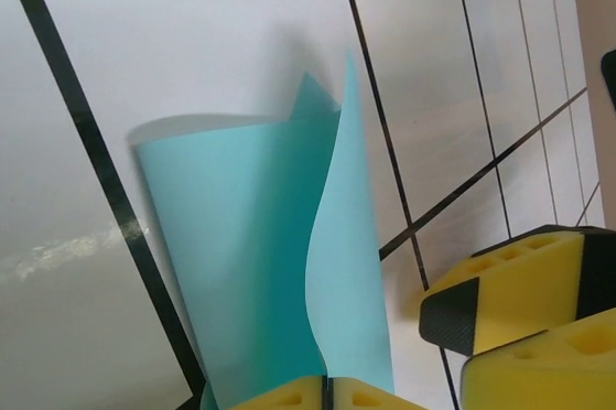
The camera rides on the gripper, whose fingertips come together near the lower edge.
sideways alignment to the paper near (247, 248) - Left: 1.9 cm
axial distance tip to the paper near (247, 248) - 2.4 cm
